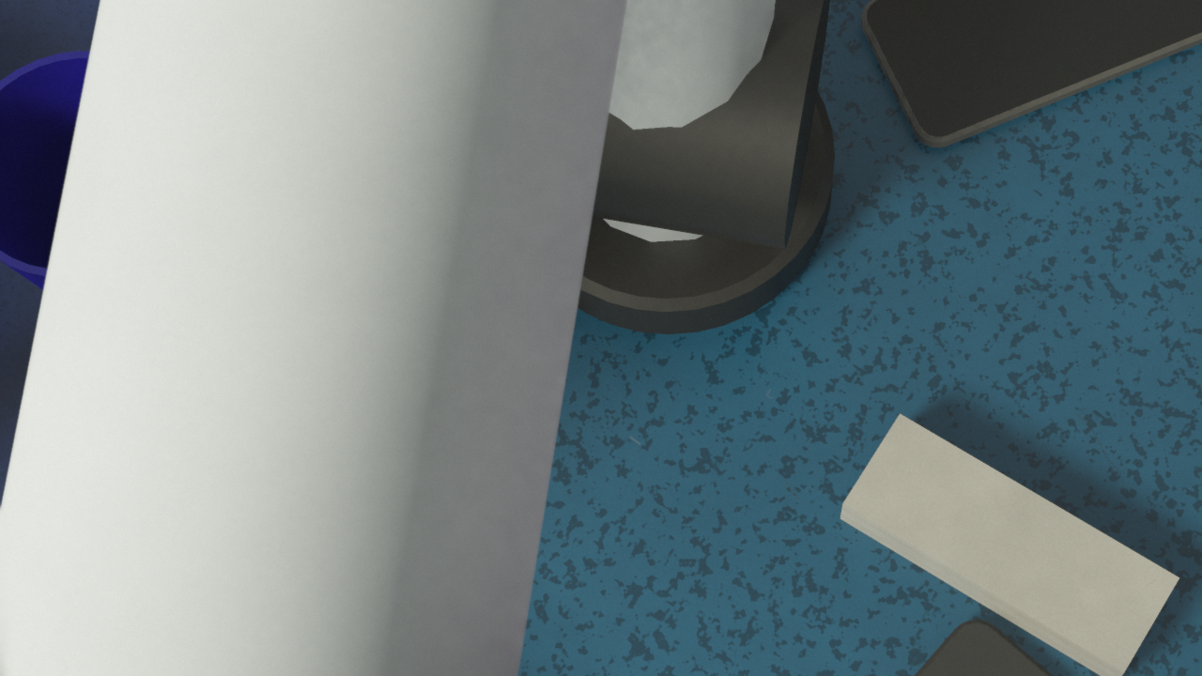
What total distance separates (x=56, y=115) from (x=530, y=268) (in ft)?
1.98

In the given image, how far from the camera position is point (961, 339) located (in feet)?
3.01

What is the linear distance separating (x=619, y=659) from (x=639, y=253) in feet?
0.52

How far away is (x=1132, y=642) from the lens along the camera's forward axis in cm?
85.2

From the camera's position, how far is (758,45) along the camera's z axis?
79.9 centimetres

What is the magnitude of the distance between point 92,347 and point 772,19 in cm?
53.0

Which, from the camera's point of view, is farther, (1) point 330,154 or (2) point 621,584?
(2) point 621,584

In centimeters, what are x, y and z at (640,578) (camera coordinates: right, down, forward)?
(1.6, 9.4, 89.4)

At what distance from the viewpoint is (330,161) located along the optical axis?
305mm

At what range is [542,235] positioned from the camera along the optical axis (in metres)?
0.32

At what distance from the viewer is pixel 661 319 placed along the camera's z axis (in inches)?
35.65

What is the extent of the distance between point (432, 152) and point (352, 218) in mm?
15

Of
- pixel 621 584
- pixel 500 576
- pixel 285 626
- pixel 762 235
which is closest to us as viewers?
pixel 285 626

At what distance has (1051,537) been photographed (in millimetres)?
867

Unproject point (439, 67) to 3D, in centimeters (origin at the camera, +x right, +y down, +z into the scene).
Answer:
(-2.2, -3.7, 31.1)

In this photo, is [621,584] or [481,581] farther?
[621,584]

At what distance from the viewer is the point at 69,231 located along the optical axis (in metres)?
0.32
